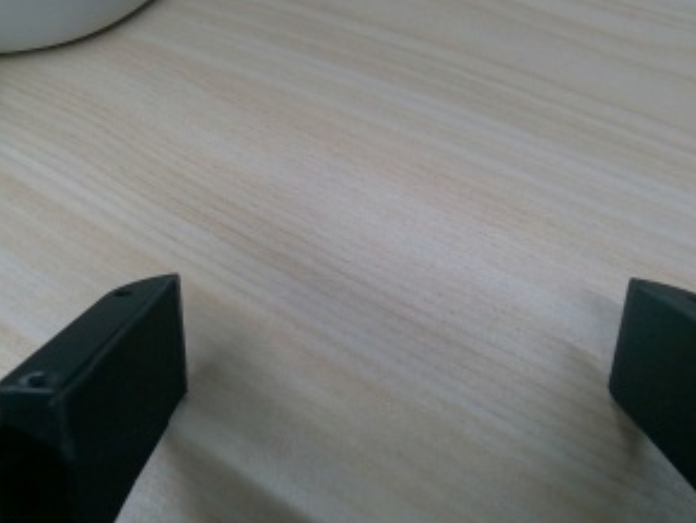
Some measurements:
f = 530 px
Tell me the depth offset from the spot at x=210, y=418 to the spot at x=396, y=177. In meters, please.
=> 0.027 m
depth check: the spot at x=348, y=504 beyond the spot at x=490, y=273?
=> no
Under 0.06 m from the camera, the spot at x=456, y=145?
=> no
